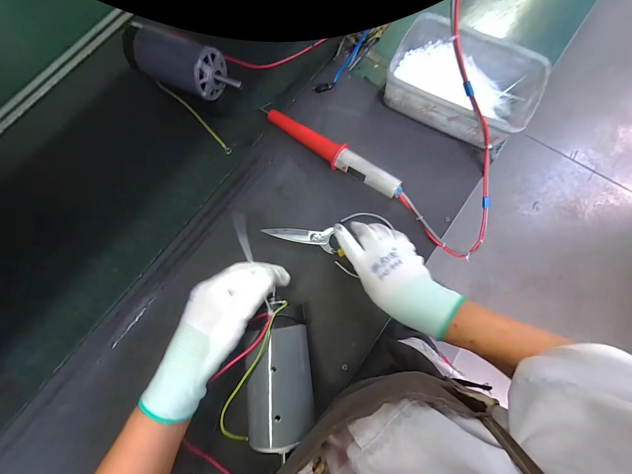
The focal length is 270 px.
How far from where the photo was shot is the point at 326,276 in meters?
0.412

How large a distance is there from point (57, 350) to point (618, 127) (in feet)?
7.238

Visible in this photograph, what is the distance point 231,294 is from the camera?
27.2 centimetres

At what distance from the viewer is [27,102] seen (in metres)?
0.500

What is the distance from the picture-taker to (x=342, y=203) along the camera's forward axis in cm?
45.9

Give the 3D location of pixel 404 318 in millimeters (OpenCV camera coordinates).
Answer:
(107, 99, 324)

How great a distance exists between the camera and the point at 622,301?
1.112 metres

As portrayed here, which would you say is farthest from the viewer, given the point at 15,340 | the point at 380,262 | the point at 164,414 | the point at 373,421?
the point at 15,340

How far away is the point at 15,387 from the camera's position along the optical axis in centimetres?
39.4

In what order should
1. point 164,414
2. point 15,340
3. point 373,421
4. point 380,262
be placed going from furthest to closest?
point 15,340, point 380,262, point 164,414, point 373,421

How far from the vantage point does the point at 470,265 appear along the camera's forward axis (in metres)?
1.171

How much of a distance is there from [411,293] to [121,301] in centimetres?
42.6

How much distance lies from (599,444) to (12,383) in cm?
65.9

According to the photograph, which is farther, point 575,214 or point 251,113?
point 575,214

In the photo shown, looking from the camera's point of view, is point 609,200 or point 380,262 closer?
point 380,262

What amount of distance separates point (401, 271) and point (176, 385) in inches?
10.33

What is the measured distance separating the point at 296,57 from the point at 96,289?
523 millimetres

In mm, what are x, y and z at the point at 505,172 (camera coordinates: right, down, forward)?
(862, -294, 1212)

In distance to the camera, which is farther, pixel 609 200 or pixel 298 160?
pixel 609 200

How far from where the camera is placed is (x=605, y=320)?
1097mm

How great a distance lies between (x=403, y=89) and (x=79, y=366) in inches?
25.39

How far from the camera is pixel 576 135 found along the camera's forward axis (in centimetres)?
140.4

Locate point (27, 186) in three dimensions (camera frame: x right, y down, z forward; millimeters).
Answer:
(-506, -88, 467)
